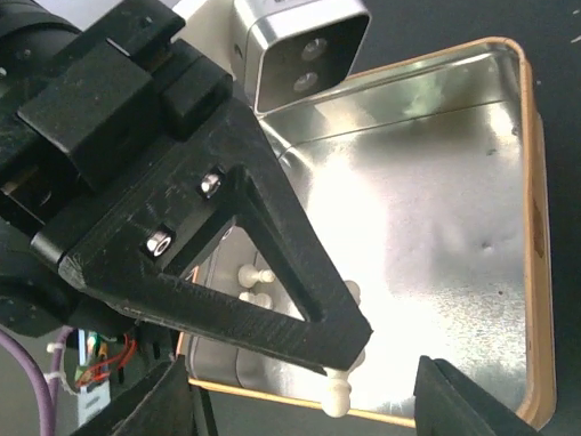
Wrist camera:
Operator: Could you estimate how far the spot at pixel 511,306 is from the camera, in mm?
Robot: About 213 mm.
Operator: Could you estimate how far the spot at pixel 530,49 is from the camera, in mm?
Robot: About 268 mm.
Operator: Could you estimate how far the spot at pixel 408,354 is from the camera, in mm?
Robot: About 231 mm.
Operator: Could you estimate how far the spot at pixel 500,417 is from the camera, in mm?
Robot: About 64 mm.
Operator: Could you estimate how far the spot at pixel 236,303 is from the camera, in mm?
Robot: About 123 mm.
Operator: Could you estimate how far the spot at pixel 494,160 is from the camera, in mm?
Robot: About 249 mm.
